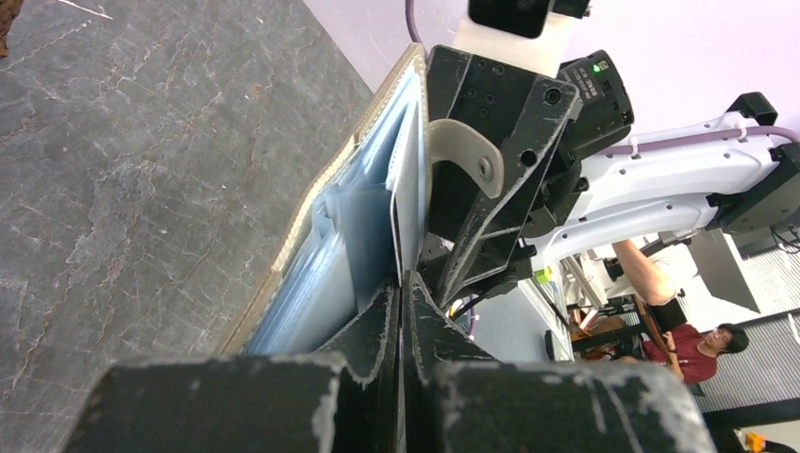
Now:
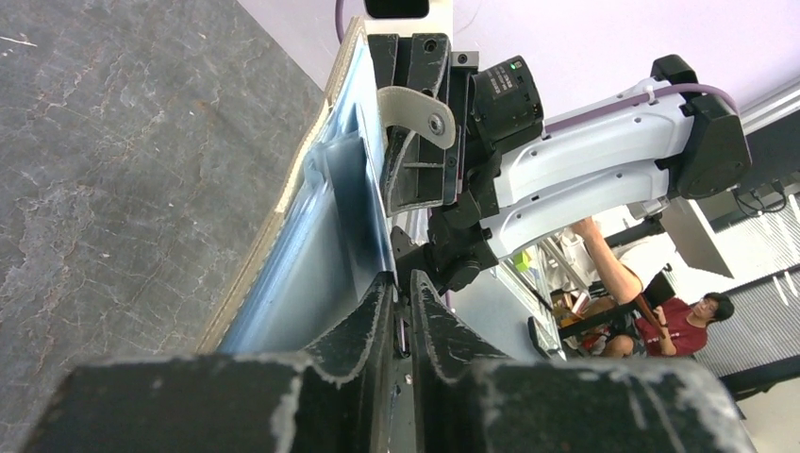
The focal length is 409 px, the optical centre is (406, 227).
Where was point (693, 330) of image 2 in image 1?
[703, 359]
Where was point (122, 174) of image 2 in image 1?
[181, 152]
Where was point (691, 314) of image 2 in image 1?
[702, 343]
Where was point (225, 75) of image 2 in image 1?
[278, 62]
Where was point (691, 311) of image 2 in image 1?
[702, 340]
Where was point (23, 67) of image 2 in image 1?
[99, 39]
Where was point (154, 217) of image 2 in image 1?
[208, 197]
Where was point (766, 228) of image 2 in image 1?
[786, 264]
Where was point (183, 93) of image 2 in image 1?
[240, 77]
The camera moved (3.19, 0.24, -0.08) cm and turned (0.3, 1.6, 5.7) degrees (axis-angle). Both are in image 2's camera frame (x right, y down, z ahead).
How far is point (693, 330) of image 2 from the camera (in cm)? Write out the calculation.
Same point in image 1: (703, 359)
Lens distortion: small
Corrected for the turn = (703, 359) rotated by (-0.3, -1.6, -5.7) degrees = (698, 330)
Parallax in x = 698 - 693 = 5 px, too small to triangulate
Depth by eye ~ 302.4 cm
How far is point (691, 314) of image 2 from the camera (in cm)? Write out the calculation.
Same point in image 1: (702, 343)
Lens distortion: small
Corrected for the turn = (702, 343) rotated by (-0.3, -1.6, -5.7) degrees = (695, 314)
Parallax in x = 695 - 691 = 4 px, too small to triangulate
Depth by eye ~ 299.3 cm
